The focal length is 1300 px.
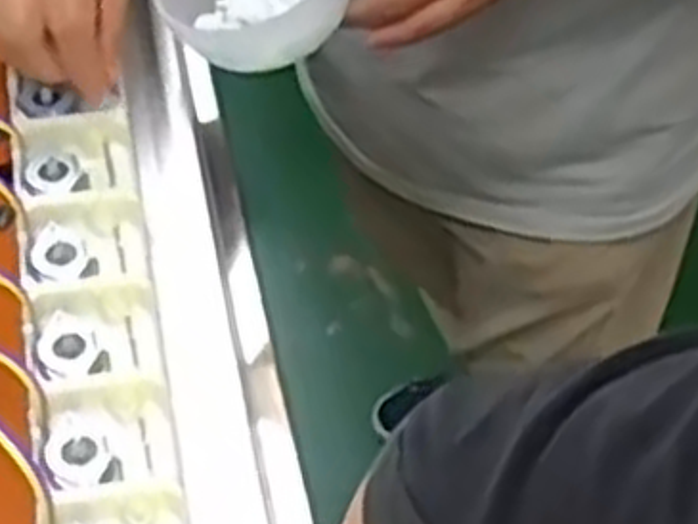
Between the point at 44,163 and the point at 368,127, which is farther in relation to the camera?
the point at 368,127

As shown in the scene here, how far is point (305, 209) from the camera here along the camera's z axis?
173.8 cm

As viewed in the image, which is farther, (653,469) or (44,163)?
(44,163)

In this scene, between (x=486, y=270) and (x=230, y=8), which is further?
(x=486, y=270)

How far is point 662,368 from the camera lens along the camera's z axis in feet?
0.905

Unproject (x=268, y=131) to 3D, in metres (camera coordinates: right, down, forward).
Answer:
(-0.106, -0.174, 1.721)

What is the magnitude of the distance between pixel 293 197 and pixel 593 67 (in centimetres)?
96.6

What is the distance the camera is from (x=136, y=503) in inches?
18.63

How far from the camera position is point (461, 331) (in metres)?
1.105

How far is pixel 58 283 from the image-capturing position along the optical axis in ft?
1.760

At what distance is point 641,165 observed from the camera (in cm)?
86.0

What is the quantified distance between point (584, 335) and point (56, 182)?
0.513 meters

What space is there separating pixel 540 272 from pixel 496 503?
0.648 meters

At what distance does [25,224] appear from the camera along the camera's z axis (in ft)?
1.810

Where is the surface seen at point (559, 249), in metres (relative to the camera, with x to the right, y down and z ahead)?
(0.146, -0.009, 0.899)

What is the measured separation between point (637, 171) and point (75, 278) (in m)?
0.451

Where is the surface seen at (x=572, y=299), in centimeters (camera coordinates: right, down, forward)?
(16.1, 2.7, 93.4)

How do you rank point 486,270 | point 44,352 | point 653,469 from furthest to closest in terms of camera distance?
point 486,270 → point 44,352 → point 653,469

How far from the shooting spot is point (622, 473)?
262mm

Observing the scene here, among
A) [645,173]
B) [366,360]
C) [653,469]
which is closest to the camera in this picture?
[653,469]

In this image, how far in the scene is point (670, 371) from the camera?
27.2 centimetres

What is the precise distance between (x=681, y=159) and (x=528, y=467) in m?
0.618

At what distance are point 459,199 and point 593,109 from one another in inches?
4.79
